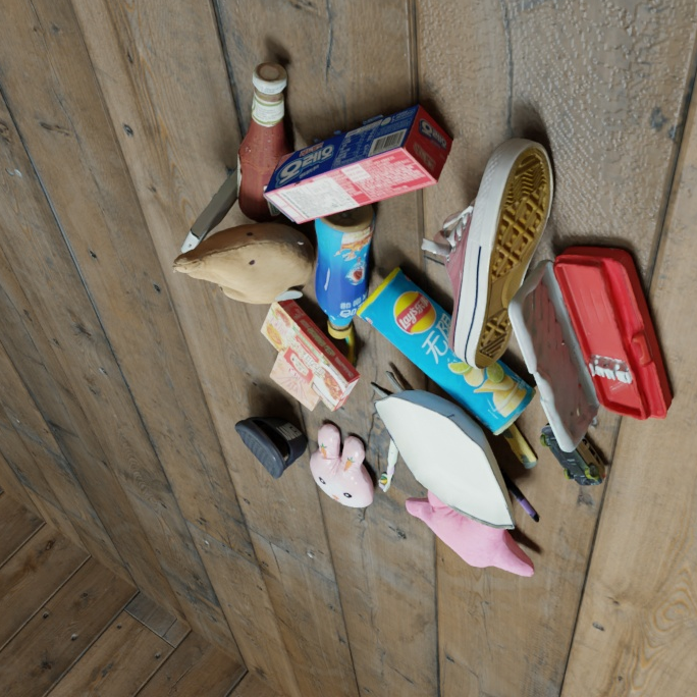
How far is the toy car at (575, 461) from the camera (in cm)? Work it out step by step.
Edge pixels: (549, 424), (593, 485)
Actual span parallel to the image plane ≈ 8.5 cm
Span in the image = sqrt((593 - 549)^2 + (485 - 424)^2) = 75 px
Focal length ≈ 940 px
Distance from the camera = focal length * actual span / span in the image = 940 * 8.5 / 75 = 106.5 cm
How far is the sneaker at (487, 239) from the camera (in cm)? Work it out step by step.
Edge pixels: (529, 140), (460, 358)
Actual span parallel to the image plane ≈ 21.5 cm
Span in the image = sqrt((529 - 460)^2 + (358 - 140)^2) = 229 px
Distance from the camera = focal length * actual span / span in the image = 940 * 21.5 / 229 = 88.3 cm
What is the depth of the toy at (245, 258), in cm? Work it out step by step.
Edge pixels: (172, 264), (315, 264)
Actual span parallel to the image plane ≈ 16.5 cm
Span in the image = 315 - 172 = 143 px
Distance from the camera = focal length * actual span / span in the image = 940 * 16.5 / 143 = 108.5 cm
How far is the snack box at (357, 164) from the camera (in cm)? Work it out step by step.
Edge pixels: (265, 198), (449, 134)
Actual span parallel to the image plane ≈ 19.4 cm
Span in the image = sqrt((449 - 265)^2 + (198 - 134)^2) = 195 px
Distance from the camera = focal length * actual span / span in the image = 940 * 19.4 / 195 = 93.5 cm
